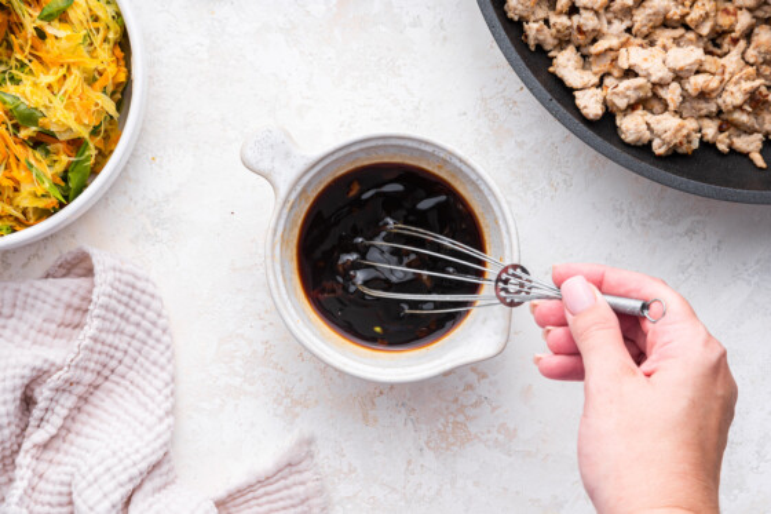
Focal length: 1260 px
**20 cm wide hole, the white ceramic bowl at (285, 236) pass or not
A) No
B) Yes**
B

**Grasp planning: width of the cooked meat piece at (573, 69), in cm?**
1.6 cm.

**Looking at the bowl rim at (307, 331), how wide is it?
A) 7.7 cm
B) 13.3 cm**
B

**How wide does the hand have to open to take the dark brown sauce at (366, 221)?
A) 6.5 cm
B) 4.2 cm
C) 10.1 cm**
C

